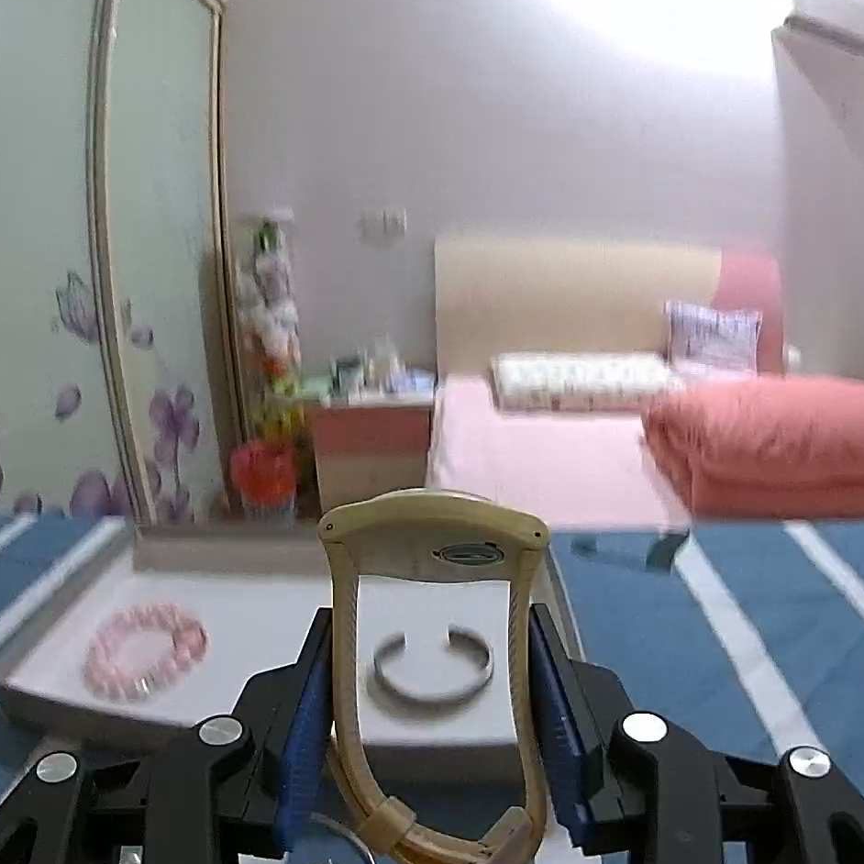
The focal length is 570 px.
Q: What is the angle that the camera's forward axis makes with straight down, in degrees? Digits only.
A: 74
